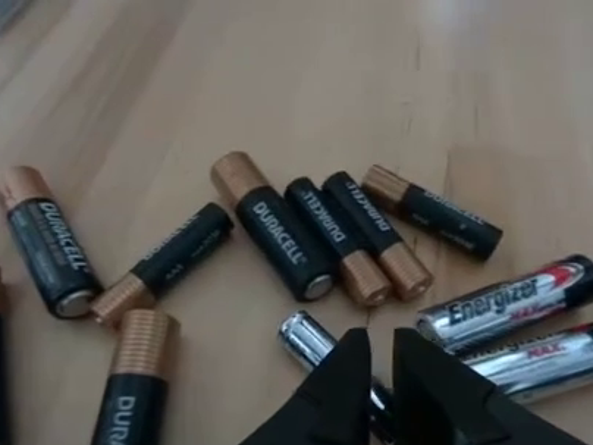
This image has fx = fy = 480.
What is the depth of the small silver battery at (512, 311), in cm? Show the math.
Actual size ≈ 1.2 cm
Edge pixels: (502, 282), (518, 328)
Apparent size = √((518 - 502)² + (328 - 282)²) = 49 px
Distance = focal length × actual size / apparent size = 480 × 1.2 / 49 = 11.8 cm
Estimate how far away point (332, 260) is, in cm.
12.5
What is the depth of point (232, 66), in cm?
17.8
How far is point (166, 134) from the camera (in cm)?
15.8
